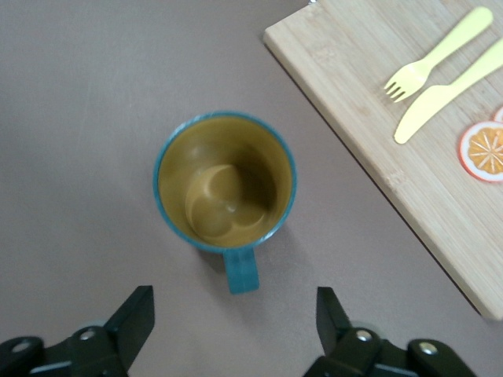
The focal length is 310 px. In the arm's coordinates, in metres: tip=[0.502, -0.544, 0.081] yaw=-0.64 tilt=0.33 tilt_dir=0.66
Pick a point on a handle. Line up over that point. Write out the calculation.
Handle: pixel (241, 271)
Where the gripper would land: (232, 292)
Offset right in the picture: about 0.005 m
Offset up in the picture: about 0.019 m
Picture right, in the arm's axes = (cos(yaw), sin(yaw)) = (cos(-0.64), sin(-0.64)) = (0.802, -0.597)
Picture up, in the arm's axes = (-sin(yaw), cos(yaw)) = (0.597, 0.802)
Move = offset right * picture right + offset up * picture up = 0.005 * (0.802, -0.597) + 0.019 * (0.597, 0.802) = (0.015, 0.012) m
Target = tip + move = (0.502, -0.544) + (0.015, 0.012) = (0.517, -0.532) m
Length of the move = sqrt(0.015^2 + 0.012^2) = 0.019 m
Lined up already (within 0.02 m)? 0.019 < 0.02, so yes
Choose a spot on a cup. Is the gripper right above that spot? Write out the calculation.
Cup: pixel (225, 176)
Where the gripper would land: (232, 292)
Offset right in the picture: about -0.005 m
Offset up in the picture: about 0.099 m
Picture right, in the arm's axes = (cos(yaw), sin(yaw)) = (cos(-0.64), sin(-0.64)) = (0.802, -0.597)
Picture up, in the arm's axes = (-sin(yaw), cos(yaw)) = (0.597, 0.802)
Move = offset right * picture right + offset up * picture up = -0.005 * (0.802, -0.597) + 0.099 * (0.597, 0.802) = (0.055, 0.082) m
Target = tip + move = (0.502, -0.544) + (0.055, 0.082) = (0.557, -0.462) m
Length of the move = sqrt(0.055^2 + 0.082^2) = 0.099 m
Lined up (within 0.02 m)? 0.099 >= 0.02, so no
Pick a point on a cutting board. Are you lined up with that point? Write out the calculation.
Cutting board: pixel (341, 49)
Where the gripper would land: (232, 292)
Offset right in the picture: about 0.106 m
Offset up in the picture: about 0.222 m
Picture right, in the arm's axes = (cos(yaw), sin(yaw)) = (cos(-0.64), sin(-0.64)) = (0.802, -0.597)
Picture up, in the arm's axes = (-sin(yaw), cos(yaw)) = (0.597, 0.802)
Move = offset right * picture right + offset up * picture up = 0.106 * (0.802, -0.597) + 0.222 * (0.597, 0.802) = (0.218, 0.115) m
Target = tip + move = (0.502, -0.544) + (0.218, 0.115) = (0.720, -0.429) m
Length of the move = sqrt(0.218^2 + 0.115^2) = 0.246 m
Lined up (within 0.02 m)? 0.246 >= 0.02, so no
